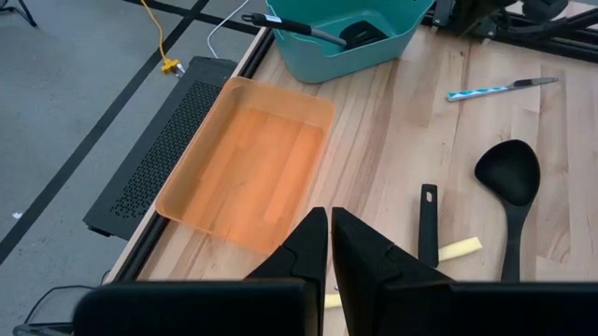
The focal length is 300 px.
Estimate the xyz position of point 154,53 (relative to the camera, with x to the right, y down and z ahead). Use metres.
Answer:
(-0.877, -0.701, 1.794)

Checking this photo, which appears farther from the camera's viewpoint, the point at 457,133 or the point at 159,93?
the point at 159,93

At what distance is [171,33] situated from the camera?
74.15 inches

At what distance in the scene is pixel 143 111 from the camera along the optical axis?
1604 mm

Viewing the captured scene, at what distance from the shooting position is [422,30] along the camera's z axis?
2.112 feet

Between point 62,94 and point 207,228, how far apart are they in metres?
1.770

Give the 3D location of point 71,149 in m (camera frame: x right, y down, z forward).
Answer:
(-1.156, -0.106, 1.504)

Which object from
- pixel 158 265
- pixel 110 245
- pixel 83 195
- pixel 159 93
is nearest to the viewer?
pixel 158 265

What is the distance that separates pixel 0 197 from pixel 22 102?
0.574 m

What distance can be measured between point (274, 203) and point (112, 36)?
200.2cm

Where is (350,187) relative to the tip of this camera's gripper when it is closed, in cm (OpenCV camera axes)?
(6.9, 0.7, 37.5)

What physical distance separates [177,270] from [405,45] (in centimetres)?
54.6

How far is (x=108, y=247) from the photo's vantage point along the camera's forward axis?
50.57 inches

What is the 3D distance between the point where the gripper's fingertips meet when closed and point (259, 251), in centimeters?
34.4

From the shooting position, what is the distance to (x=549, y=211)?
463mm

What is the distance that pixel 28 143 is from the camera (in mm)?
1525

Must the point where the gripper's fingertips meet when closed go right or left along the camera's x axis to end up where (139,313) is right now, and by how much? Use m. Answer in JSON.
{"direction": "left", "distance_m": 0.029}

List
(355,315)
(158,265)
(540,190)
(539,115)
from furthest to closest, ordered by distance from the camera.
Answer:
(539,115), (540,190), (158,265), (355,315)

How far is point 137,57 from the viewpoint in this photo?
70.22 inches

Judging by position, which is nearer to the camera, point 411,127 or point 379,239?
point 379,239

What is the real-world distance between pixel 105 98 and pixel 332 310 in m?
1.774

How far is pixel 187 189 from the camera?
0.465m

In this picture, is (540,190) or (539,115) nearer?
(540,190)

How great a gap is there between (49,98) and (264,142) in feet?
5.853

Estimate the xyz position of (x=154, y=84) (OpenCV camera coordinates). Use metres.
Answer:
(-0.824, -0.485, 1.688)

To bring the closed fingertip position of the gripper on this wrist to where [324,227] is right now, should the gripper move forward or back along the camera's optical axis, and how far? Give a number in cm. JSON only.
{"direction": "back", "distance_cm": 2.2}

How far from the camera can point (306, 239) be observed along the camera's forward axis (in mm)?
78
